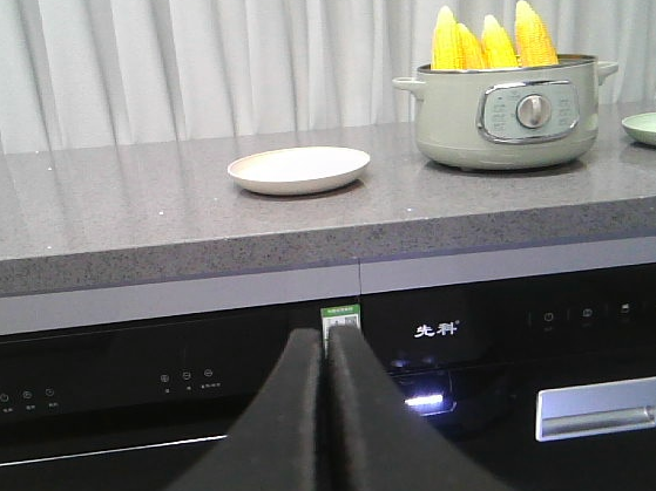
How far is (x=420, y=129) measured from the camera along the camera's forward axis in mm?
805

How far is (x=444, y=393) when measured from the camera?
713mm

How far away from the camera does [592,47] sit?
121.3 cm

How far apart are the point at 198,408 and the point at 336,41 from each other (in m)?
0.78

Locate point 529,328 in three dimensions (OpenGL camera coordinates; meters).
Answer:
(0.237, -0.098, -0.695)

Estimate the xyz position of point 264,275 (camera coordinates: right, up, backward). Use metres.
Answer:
(-0.069, -0.033, -0.633)

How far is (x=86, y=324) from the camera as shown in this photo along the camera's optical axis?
0.63m

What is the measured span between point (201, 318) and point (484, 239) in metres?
0.32

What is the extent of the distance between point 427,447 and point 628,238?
0.67m

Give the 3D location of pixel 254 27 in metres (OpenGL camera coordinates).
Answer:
(-0.143, 0.421, -1.110)

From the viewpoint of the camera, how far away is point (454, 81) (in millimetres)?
727

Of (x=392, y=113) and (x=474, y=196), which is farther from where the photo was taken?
(x=392, y=113)

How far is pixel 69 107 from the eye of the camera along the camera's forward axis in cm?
114.7

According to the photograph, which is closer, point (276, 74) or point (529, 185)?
point (529, 185)

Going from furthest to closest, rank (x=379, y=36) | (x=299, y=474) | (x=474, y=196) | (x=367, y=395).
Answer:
(x=379, y=36), (x=474, y=196), (x=367, y=395), (x=299, y=474)

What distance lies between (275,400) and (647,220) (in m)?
0.66

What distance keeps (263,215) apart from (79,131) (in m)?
0.68

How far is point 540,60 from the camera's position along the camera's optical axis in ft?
2.68

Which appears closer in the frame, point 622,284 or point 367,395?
point 367,395

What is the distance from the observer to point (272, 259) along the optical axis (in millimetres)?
621

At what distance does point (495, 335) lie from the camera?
69.4 centimetres

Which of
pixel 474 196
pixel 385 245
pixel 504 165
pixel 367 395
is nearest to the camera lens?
pixel 367 395

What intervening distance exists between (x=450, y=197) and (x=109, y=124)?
786mm
